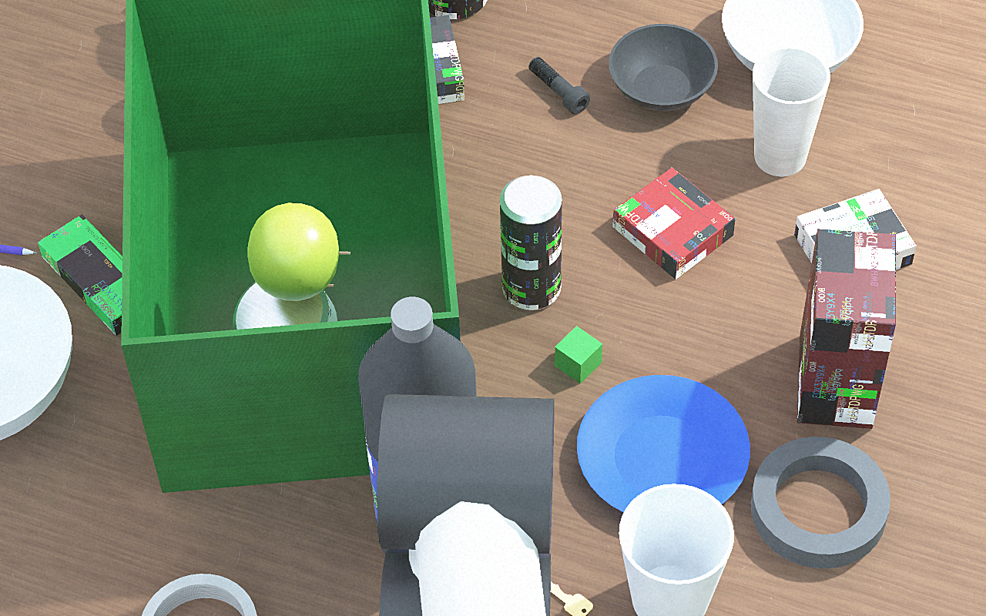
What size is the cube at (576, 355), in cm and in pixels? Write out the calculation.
True size: about 4.0 cm
Edges: (562, 370), (594, 338)
Apparent size = sqrt((594 - 562)^2 + (370 - 338)^2) = 45 px
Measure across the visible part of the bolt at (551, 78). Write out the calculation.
True size: about 7.1 cm
Edges: (531, 61), (585, 108)
Apparent size = sqrt((585 - 531)^2 + (108 - 61)^2) = 72 px
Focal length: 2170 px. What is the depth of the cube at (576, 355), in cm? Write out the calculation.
Depth = focal length * true size / apparent size = 2170 * 4.0 / 45 = 192.9 cm
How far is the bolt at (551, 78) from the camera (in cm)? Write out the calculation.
Depth = focal length * true size / apparent size = 2170 * 7.1 / 72 = 214.0 cm
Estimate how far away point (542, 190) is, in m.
1.858
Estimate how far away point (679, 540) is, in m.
1.765
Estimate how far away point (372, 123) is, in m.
2.054
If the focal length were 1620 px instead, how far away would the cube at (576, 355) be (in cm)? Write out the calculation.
Depth = focal length * true size / apparent size = 1620 * 4.0 / 45 = 144.0 cm
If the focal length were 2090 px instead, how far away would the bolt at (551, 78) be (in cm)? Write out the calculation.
Depth = focal length * true size / apparent size = 2090 * 7.1 / 72 = 206.1 cm
